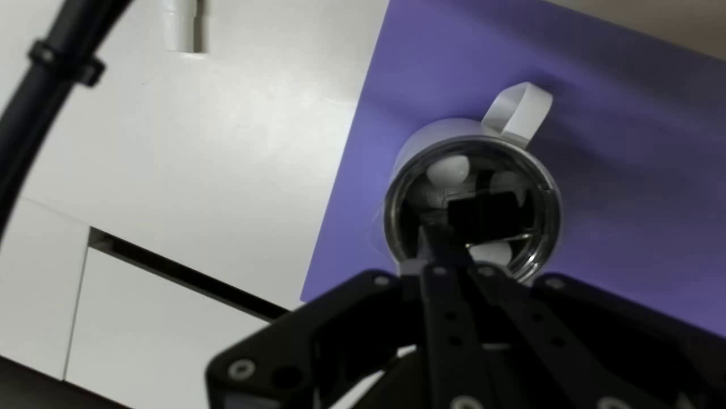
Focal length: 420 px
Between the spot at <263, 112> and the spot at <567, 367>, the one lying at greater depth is the spot at <263, 112>.
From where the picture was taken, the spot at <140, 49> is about 12.0 in away.
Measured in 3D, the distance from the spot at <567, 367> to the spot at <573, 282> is 1.9 in.
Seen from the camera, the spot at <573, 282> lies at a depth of 4.8 in.
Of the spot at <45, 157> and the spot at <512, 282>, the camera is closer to the spot at <512, 282>.
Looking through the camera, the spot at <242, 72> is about 11.8 in away.
